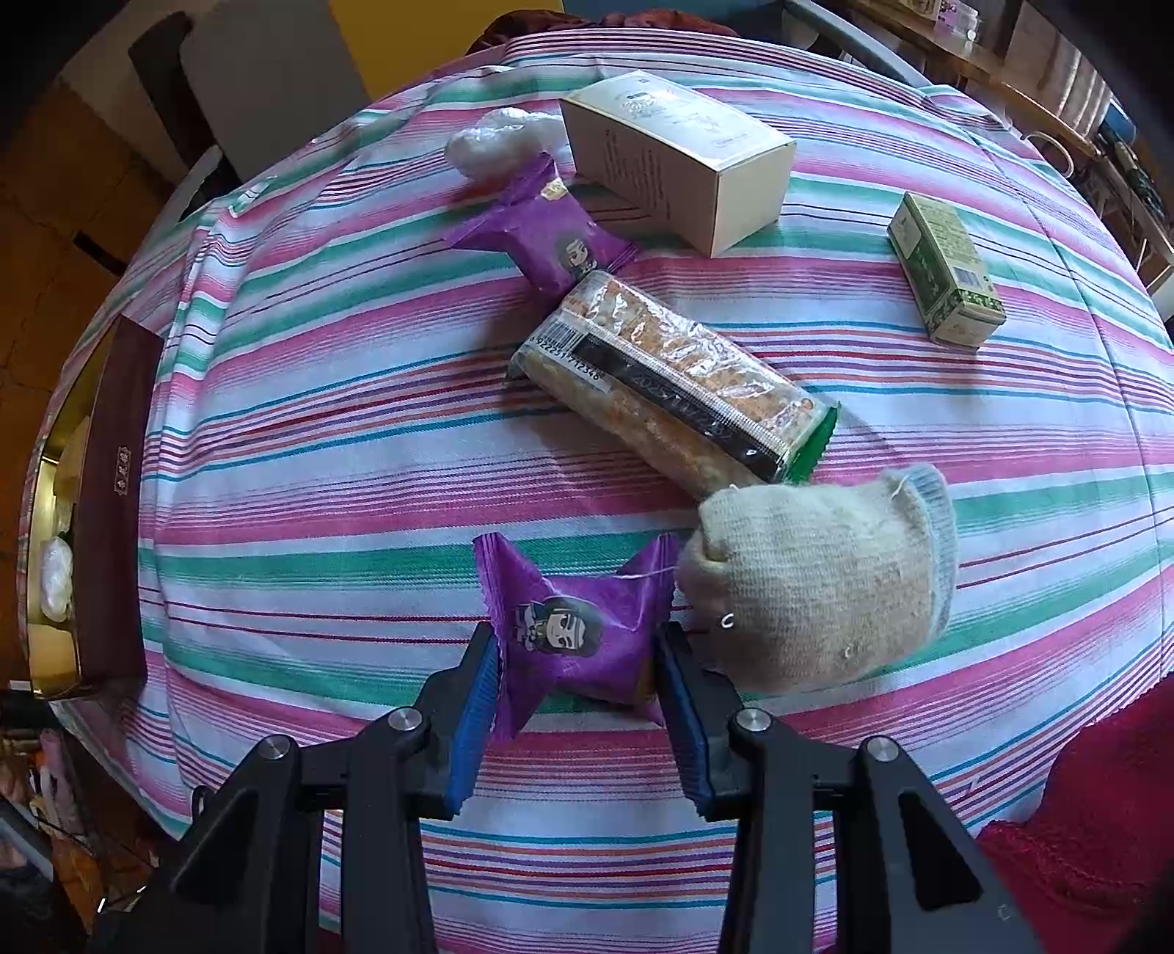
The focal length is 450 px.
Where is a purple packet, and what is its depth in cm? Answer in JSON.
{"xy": [572, 634], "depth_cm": 10.5}
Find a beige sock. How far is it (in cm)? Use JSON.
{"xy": [825, 581], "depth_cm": 8.9}
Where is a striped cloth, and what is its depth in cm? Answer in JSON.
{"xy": [336, 432], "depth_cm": 17.2}
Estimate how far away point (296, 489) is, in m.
0.169
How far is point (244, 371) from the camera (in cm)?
19.3
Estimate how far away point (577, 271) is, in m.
0.154
